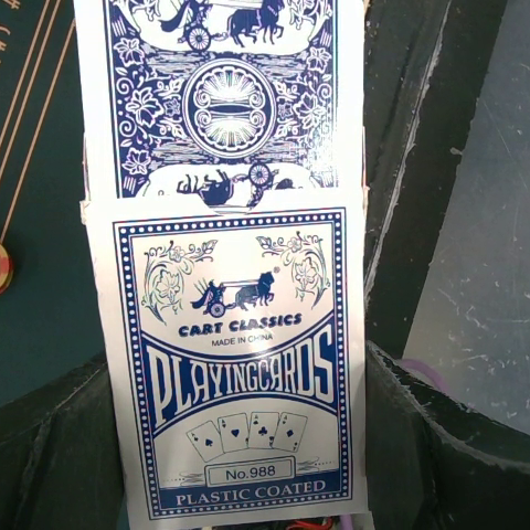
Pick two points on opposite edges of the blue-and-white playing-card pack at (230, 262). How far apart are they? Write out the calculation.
Physical size ≈ 6.2 cm
Opposite edges: (94, 264), (362, 262)
Size in pixels = √((362 − 94)² + (264 − 262)²) = 268 px
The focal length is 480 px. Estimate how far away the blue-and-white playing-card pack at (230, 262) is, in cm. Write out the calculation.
Distance from the camera = focal length × physical size / size in pixels = 480 × 6.2 / 268 = 11.1 cm
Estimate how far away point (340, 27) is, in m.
0.109
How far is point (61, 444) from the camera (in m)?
0.080
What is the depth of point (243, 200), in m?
0.109
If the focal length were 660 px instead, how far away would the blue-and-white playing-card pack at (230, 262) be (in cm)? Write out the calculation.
Distance from the camera = focal length × physical size / size in pixels = 660 × 6.2 / 268 = 15.3 cm
